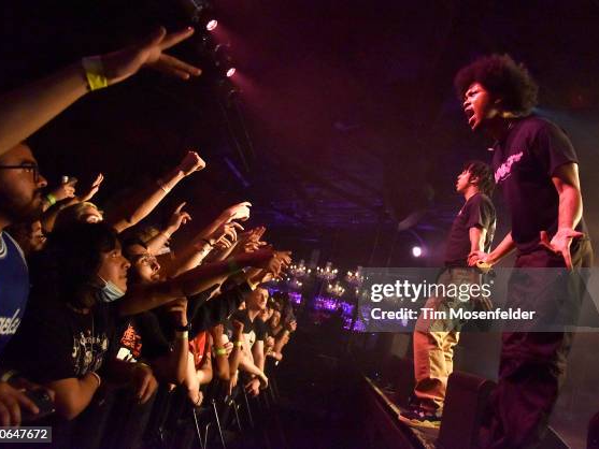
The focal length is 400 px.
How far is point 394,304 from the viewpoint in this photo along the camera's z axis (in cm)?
1332

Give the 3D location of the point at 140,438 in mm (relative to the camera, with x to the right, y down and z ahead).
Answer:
(-999, 1347, 2491)

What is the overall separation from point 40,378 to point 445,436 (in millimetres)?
2125

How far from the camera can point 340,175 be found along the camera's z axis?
10.1 m

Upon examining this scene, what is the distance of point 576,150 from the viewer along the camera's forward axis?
573 cm

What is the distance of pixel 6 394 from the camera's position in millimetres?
1143

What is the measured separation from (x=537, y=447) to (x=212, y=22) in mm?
5455

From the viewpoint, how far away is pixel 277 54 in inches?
257

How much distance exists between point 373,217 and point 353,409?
26.4 feet

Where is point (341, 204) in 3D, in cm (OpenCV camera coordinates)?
(145, -69, 1371)

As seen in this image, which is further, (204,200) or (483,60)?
(204,200)

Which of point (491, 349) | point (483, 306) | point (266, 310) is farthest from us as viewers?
point (491, 349)

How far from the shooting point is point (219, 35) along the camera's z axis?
5.61m

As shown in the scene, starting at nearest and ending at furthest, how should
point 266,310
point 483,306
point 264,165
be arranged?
1. point 483,306
2. point 266,310
3. point 264,165

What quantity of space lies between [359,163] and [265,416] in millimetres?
6179

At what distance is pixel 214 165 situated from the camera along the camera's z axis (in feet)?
33.0

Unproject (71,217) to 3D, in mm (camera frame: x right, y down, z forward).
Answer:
(-1559, -48, 2713)

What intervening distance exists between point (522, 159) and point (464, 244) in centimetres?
142

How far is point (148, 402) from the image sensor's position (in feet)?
7.81

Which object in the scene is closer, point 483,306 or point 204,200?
point 483,306

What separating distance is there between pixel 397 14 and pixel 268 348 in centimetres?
538

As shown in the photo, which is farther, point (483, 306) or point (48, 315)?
point (483, 306)

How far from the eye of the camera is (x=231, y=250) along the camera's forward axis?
4.24 m
